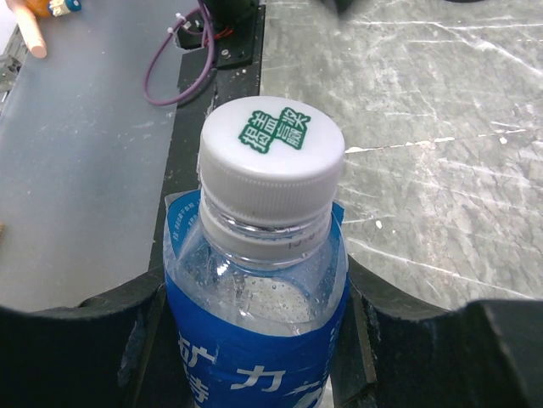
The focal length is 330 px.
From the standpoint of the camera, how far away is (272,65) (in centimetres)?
44.5

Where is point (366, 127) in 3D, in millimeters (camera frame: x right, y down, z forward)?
(97, -82, 365)

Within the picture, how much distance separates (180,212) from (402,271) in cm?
24.3

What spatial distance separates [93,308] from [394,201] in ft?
0.975

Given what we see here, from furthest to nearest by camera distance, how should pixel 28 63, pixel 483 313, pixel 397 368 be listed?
pixel 28 63 → pixel 397 368 → pixel 483 313

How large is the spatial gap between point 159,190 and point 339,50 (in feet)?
0.942

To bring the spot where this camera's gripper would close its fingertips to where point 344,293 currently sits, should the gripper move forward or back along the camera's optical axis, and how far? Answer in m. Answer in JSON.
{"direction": "back", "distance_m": 0.065}

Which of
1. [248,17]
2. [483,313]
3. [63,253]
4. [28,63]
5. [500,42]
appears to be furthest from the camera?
[28,63]

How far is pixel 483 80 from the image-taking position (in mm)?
345

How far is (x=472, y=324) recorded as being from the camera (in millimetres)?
32

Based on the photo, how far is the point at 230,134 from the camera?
2.45 inches

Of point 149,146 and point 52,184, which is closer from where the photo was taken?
point 149,146

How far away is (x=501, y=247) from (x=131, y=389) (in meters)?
0.305

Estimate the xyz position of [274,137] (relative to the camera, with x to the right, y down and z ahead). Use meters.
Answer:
(-0.001, -0.012, 0.063)

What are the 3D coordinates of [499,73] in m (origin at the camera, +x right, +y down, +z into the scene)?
(0.230, -0.134, 0.342)

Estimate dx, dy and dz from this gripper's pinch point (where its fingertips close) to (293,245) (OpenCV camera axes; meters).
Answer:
(0.008, -0.010, -0.082)

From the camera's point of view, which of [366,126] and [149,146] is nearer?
[366,126]

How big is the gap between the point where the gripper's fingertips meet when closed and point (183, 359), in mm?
68

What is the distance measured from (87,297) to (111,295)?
363mm

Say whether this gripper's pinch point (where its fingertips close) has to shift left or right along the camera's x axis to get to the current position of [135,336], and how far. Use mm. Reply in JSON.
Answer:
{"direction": "left", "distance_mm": 24}

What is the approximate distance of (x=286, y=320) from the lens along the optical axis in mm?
73

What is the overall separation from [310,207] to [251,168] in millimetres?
13

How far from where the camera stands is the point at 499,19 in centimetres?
36.8

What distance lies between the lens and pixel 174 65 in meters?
0.501

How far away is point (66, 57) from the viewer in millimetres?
603

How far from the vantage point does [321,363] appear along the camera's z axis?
8.3 centimetres

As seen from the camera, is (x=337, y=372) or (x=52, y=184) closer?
(x=337, y=372)
